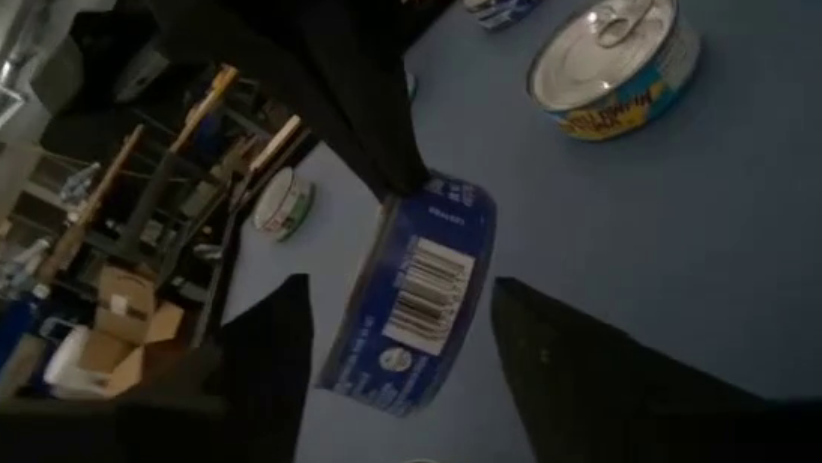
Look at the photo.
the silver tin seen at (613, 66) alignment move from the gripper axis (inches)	4.4 to the right and 1.6 up
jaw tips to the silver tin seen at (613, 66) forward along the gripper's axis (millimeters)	160
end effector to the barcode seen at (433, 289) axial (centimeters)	2.3
